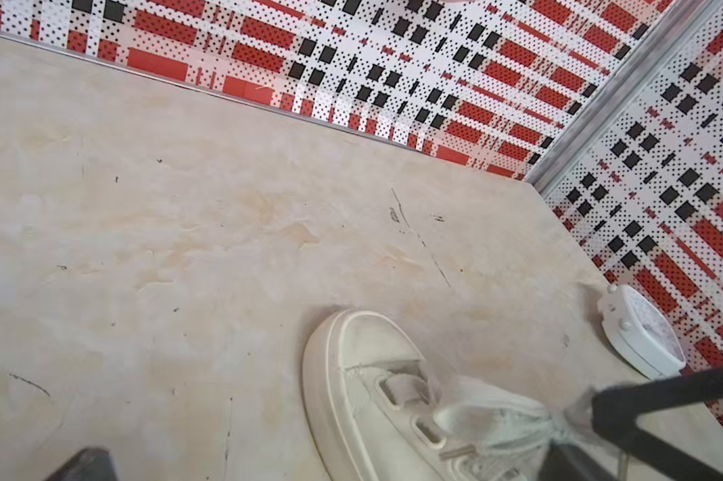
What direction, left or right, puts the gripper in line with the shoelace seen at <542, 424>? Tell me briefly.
Relative to my fingers, the shoelace seen at <542, 424> is on my right.
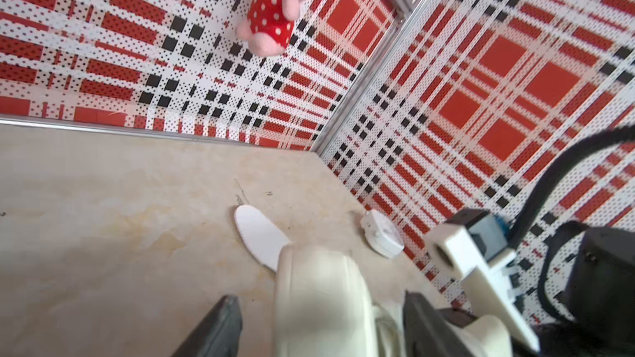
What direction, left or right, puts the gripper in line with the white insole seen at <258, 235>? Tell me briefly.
Relative to my fingers, the white insole seen at <258, 235> is on my left.
